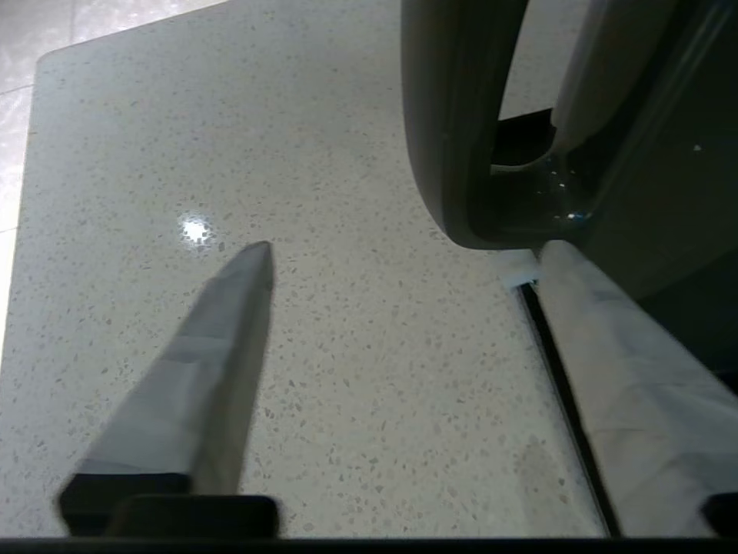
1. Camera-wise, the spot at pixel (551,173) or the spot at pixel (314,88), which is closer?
The spot at pixel (551,173)
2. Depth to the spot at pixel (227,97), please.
34.7 centimeters
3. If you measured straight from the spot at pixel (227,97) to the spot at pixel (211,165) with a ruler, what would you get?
5.8 centimeters
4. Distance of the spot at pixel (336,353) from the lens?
25.9 centimeters
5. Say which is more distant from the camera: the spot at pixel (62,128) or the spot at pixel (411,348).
The spot at pixel (62,128)
